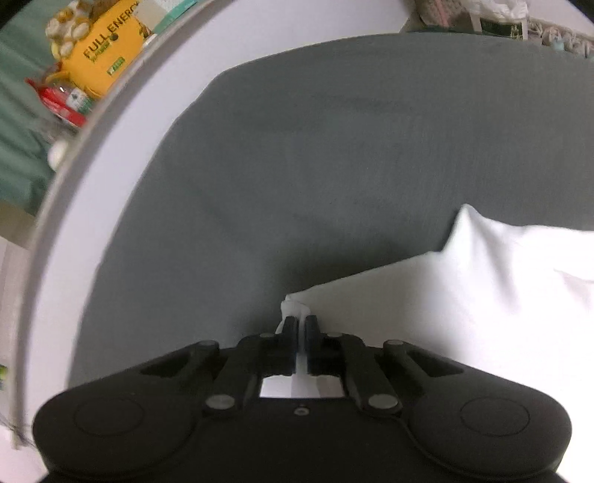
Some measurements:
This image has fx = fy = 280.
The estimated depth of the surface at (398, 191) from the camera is 146 mm.
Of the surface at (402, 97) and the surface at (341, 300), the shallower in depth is the surface at (341, 300).
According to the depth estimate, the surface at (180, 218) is 269 mm from the camera.
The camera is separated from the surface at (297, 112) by 226 mm.
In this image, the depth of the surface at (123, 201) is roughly 444 mm.
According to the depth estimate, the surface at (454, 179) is 129 mm from the camera.
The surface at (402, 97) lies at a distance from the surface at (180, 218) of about 239 mm.
